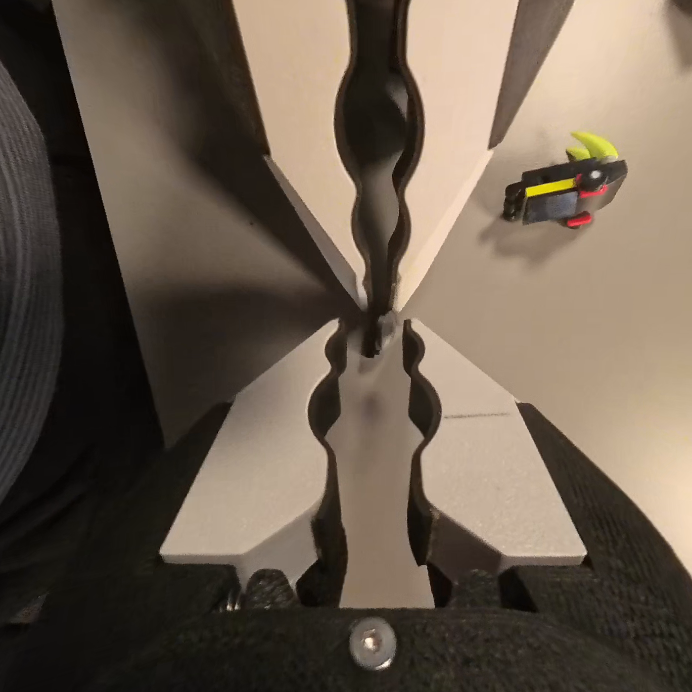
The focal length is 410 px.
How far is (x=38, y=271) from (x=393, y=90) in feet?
0.616

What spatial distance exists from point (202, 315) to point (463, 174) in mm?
110

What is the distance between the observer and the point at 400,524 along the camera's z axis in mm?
157

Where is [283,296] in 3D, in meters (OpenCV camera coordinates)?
(-0.024, -0.019, 0.164)

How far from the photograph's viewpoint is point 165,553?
6.6 cm

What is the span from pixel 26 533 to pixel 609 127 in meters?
0.350

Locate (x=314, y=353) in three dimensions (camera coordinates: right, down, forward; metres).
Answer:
(-0.008, 0.002, 0.114)

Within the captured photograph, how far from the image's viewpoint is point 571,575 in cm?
5.7

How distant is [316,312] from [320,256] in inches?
0.87

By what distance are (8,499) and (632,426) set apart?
12.08 inches

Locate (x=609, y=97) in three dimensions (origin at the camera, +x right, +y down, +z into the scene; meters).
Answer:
(0.101, -0.094, 0.151)

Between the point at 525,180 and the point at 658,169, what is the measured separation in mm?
58

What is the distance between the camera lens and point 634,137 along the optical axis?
0.150 metres

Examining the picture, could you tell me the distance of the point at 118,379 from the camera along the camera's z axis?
9.71 inches

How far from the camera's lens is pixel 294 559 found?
0.070m

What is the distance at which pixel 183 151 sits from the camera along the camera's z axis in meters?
0.169

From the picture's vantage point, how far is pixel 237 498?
74 millimetres

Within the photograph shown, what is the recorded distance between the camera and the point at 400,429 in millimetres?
158
